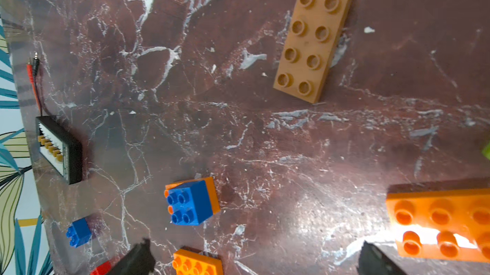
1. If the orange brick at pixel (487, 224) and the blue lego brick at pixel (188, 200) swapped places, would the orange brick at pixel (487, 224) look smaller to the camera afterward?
yes
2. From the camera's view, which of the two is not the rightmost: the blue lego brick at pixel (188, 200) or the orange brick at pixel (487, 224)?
the blue lego brick
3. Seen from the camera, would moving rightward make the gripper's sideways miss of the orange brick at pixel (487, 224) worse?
no
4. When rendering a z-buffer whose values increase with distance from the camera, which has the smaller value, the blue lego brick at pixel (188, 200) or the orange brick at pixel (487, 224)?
the orange brick
